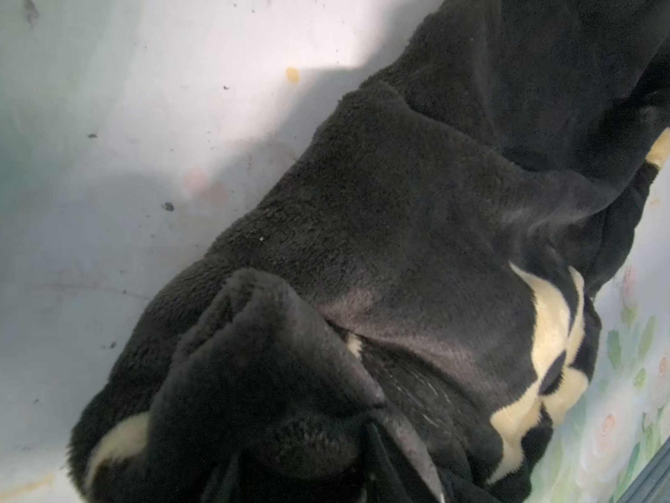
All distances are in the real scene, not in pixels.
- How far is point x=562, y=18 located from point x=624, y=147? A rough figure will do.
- Point x=562, y=18 and point x=624, y=147 sit about 83 mm from each other.
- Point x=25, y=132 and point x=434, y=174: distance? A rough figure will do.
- From point x=25, y=132 to point x=434, y=174 it is 140 mm.
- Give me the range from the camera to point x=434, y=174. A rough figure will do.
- Point x=434, y=174 appears at a camera distance of 120 mm.
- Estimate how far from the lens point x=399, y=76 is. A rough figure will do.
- The depth at point x=399, y=76 is 124 mm.
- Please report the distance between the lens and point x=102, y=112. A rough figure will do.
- Point x=102, y=112 lies at roughly 86 mm from the camera.
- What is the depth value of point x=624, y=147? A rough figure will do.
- The distance from the camera to point x=624, y=147 is 191 mm.
